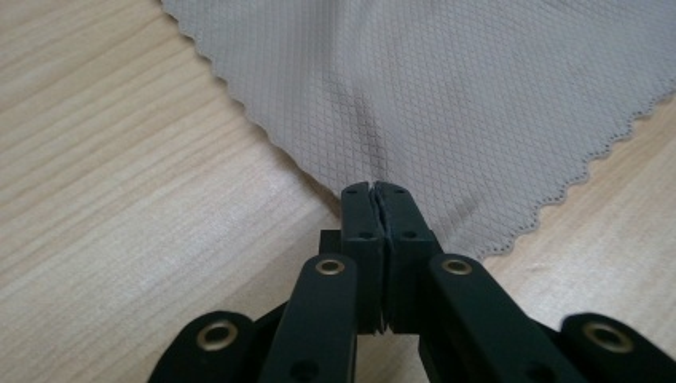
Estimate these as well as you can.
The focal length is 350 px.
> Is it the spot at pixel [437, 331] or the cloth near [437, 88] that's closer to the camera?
spot at pixel [437, 331]
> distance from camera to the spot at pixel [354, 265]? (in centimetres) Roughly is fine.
7
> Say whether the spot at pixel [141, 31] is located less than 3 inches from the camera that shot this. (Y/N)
N.
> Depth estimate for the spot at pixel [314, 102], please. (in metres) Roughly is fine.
0.13
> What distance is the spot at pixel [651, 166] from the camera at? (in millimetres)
125
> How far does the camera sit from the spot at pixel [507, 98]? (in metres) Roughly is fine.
0.14
